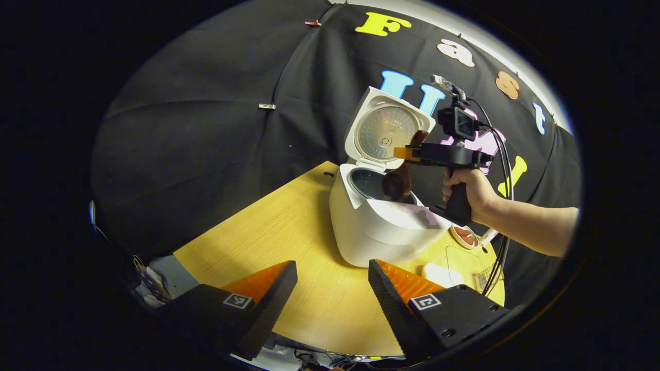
Q1. The table near <289, 226> vs the cooker near <379, 226>: is the first one farther from the camera?
A1. yep

Q2. From the viewpoint of this shot, is the spot at <261, 130> under 30 centimeters away?
A2. nope

Q3. Which is the closer of the two, the spot at <327, 312> or the spot at <225, 239>?
A3. the spot at <327, 312>

